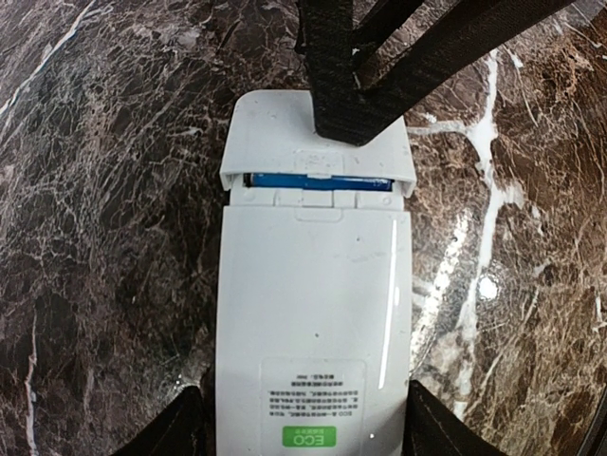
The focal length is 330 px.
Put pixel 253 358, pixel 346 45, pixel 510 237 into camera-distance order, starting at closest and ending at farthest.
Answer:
pixel 346 45, pixel 253 358, pixel 510 237

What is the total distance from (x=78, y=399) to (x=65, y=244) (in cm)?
6.2

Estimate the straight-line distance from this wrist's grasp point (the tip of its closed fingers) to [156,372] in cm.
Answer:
5.1

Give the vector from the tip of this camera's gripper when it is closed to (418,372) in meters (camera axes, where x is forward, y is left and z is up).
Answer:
(0.004, -0.039, 0.006)

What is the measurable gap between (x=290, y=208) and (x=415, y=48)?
5.3 centimetres

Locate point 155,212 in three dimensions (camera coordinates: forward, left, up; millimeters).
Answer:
(109, 50, 6)

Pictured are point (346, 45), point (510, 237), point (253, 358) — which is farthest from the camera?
point (510, 237)

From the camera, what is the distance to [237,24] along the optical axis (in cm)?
12.5

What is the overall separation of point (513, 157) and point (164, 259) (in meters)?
0.140

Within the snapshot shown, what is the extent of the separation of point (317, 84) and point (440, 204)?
2.53 inches

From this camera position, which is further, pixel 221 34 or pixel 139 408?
pixel 221 34

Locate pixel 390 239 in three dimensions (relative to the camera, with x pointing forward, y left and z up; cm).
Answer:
(8.8, -2.6, -0.3)

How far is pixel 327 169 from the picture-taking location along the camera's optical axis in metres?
0.091

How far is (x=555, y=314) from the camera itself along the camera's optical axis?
98mm

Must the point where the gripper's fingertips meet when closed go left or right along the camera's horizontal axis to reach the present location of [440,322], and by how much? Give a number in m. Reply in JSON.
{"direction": "right", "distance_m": 0.046}

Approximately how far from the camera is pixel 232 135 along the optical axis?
0.095 m

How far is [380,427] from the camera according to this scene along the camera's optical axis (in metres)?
0.078

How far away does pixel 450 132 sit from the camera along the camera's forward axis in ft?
0.369

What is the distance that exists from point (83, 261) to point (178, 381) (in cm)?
5.7

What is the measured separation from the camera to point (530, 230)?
104mm

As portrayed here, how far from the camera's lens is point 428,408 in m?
0.072

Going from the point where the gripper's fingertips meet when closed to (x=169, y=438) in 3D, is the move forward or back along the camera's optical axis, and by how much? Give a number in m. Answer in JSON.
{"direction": "back", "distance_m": 0.027}

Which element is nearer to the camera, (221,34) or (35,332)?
(35,332)

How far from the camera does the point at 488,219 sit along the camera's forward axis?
0.106 m

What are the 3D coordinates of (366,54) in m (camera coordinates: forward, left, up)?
(0.108, -0.027, 0.065)

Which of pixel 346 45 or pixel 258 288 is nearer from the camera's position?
pixel 346 45
